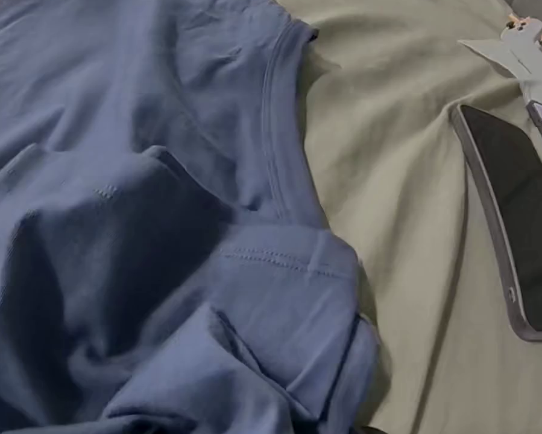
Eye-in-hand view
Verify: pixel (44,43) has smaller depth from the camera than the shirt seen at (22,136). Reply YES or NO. NO
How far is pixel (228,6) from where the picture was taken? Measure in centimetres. It's roughly 26.2 centimetres from the lens.
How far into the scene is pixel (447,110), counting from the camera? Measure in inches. Close to 8.6 inches.
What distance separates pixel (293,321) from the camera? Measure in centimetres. The depth is 12.1 centimetres.
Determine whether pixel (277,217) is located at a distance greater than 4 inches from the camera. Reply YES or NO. YES
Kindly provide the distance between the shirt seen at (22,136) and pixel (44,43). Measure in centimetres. Around 12.0 centimetres, point to point.
